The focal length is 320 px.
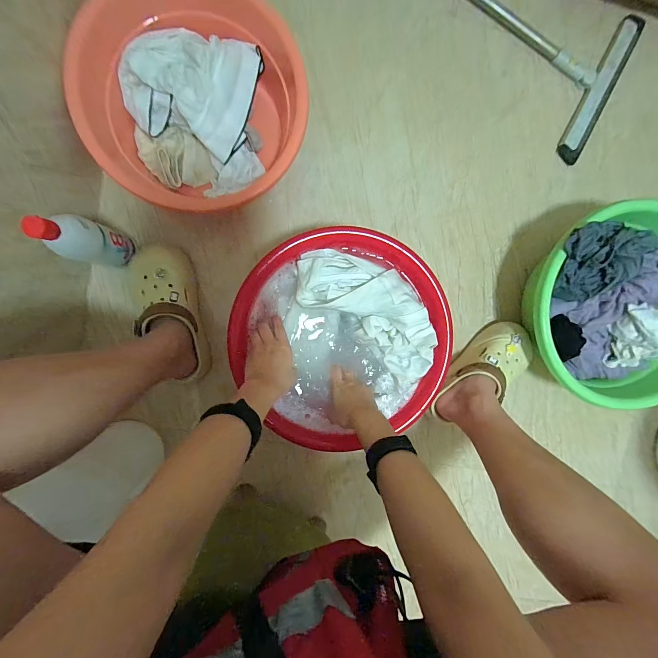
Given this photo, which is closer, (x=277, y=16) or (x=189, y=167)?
(x=277, y=16)

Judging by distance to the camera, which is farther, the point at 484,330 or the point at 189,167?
the point at 484,330

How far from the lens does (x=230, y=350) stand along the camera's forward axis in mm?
522

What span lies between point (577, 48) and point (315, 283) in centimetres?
69.4

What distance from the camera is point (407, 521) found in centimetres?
33.7

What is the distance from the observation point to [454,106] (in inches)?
24.61

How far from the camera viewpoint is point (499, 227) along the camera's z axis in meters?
0.659

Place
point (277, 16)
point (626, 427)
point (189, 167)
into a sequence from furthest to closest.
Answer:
1. point (626, 427)
2. point (189, 167)
3. point (277, 16)

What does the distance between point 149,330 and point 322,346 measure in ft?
0.973

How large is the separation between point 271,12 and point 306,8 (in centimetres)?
16.0

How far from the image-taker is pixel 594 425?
717mm

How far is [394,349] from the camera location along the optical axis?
0.538m

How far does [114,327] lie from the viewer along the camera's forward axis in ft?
2.059

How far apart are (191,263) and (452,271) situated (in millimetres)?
516

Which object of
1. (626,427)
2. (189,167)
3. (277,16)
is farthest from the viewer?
(626,427)

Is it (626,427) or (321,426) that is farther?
(626,427)

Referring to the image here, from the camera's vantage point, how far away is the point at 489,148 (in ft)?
2.102

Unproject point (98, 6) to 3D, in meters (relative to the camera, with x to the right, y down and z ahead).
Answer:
(-0.331, -0.463, 0.462)

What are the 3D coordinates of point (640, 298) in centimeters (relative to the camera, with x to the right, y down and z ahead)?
(54.6, -5.3, 56.3)

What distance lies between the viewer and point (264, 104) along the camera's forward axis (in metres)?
0.583

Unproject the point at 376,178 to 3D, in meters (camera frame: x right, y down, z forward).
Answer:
(0.093, -0.295, 0.632)

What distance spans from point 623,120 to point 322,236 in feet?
2.217

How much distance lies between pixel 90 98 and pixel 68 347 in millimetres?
395
